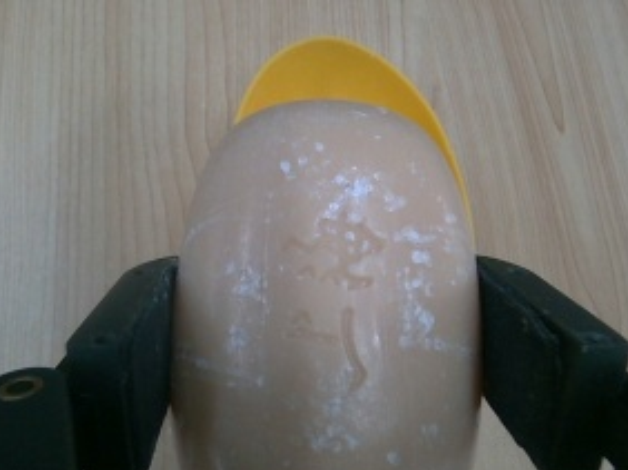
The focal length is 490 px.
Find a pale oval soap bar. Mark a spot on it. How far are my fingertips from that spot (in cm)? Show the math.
Where the fingertips would meet: at (322, 295), depth ≈ 11.2 cm
Pale oval soap bar: at (326, 386), depth ≈ 6.7 cm
Ahead = object depth − fingertip depth = 6.7 − 11.2 = -4.5 cm
Right of the fingertips ≈ -0.3 cm
Down from the fingertips ≈ 1.0 cm
Distance = √(ahead² + right² + down²) = √((-4.5)² + (-0.3)² + 1.0²) = 4.6 cm
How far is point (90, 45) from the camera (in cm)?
22.0
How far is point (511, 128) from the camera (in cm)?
22.6
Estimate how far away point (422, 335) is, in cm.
7.0
